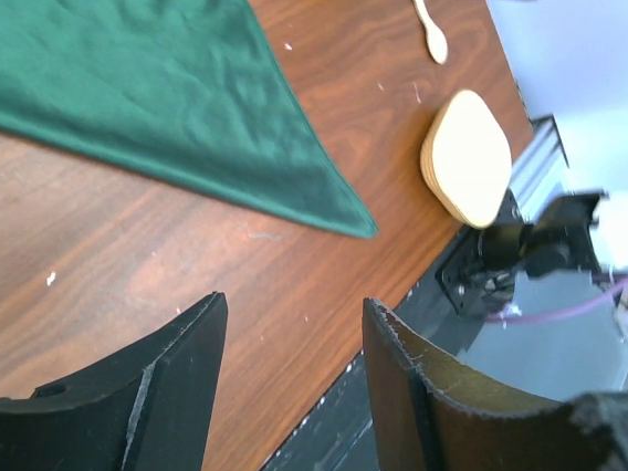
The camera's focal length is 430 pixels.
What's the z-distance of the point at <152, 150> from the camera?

31.5 cm

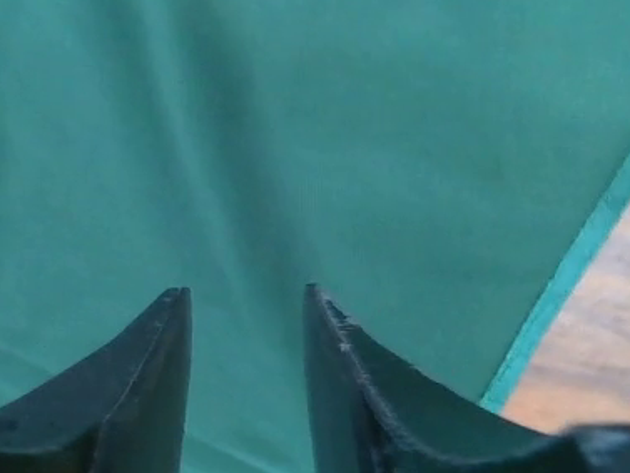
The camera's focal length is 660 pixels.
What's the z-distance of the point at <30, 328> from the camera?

26.3 cm

